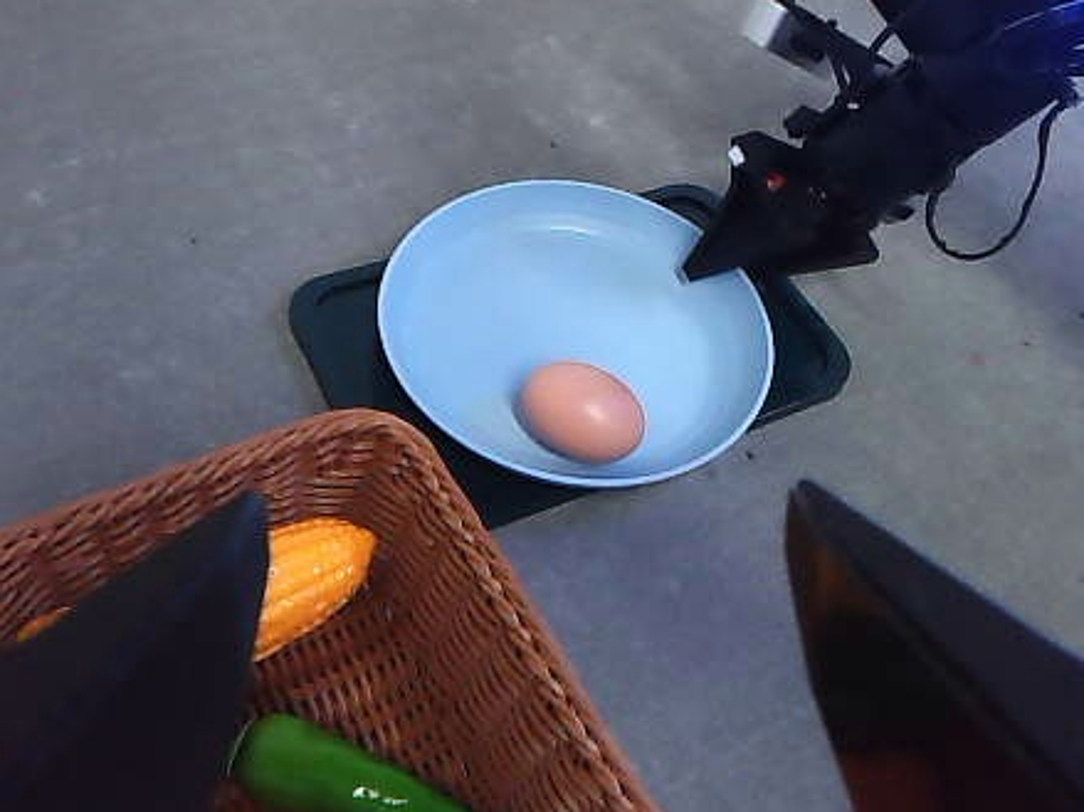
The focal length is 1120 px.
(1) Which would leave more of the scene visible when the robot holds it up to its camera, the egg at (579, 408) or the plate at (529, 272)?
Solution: the egg
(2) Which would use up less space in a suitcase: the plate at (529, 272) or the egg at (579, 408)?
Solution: the egg
